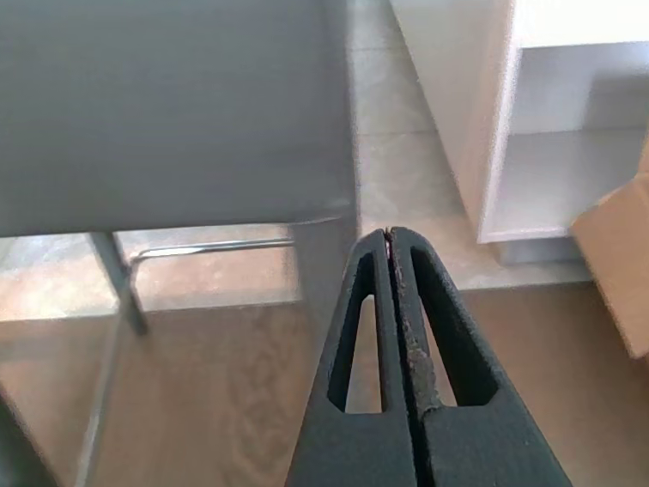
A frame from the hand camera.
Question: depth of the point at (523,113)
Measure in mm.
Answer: 1162 mm

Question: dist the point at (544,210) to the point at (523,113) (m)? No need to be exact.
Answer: 0.28 m

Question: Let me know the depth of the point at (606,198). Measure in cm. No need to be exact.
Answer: 87 cm

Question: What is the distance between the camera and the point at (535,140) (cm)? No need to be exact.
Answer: 116 cm

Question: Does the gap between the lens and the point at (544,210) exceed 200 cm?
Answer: no

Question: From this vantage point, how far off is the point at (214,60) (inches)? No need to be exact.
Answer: 11 in

